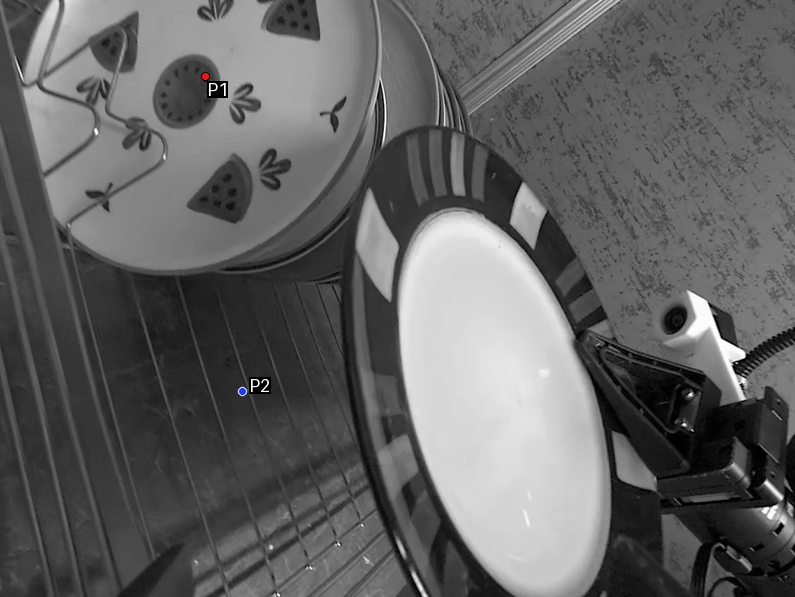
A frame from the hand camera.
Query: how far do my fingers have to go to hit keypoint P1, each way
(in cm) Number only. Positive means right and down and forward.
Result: [-10.5, -7.2, 22.9]
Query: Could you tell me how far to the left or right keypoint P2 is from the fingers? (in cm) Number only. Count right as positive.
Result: -10.7
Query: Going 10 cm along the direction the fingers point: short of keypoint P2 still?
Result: Yes.
